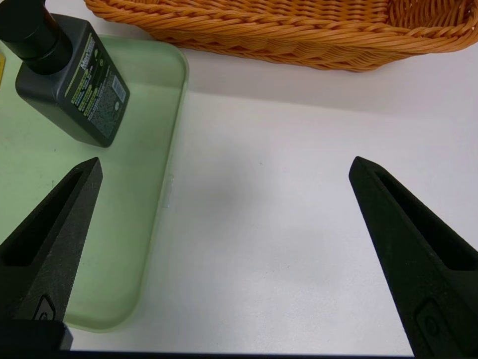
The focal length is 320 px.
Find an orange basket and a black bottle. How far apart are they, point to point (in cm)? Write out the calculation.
Orange basket: pixel (352, 35), depth ≈ 22.1 cm
Black bottle: pixel (68, 83), depth ≈ 21.4 cm
Difference across the image ≈ 19.5 cm
Depth difference = 22.1 - 21.4 = 0.7 cm
Straight-line distance = √(difference across the image² + depth difference²) = √(19.5² + 0.7²) = 19.5 cm
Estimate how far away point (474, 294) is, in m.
0.065
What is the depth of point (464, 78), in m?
0.300
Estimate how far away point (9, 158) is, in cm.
31.3
